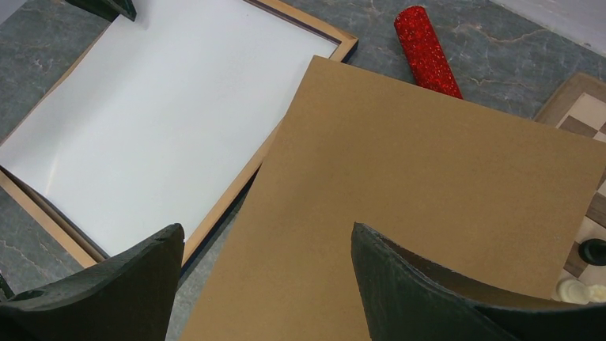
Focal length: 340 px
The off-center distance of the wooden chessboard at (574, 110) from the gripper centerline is thirteen inches right.
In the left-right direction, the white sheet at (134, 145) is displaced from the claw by seven inches left.
